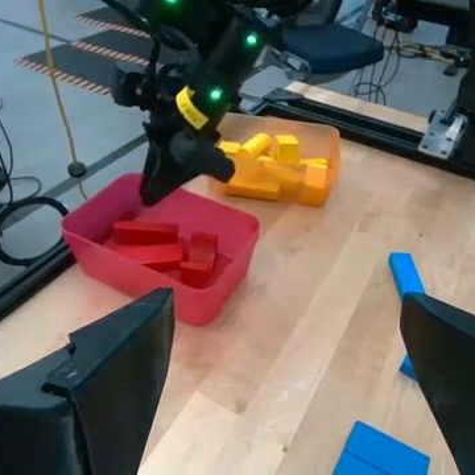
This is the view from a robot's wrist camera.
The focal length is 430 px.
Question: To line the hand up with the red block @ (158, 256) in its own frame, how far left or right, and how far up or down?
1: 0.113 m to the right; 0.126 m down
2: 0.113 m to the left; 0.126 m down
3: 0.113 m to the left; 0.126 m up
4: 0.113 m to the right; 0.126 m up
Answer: 2

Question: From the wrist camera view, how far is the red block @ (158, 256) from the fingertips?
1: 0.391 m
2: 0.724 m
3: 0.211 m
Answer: 1

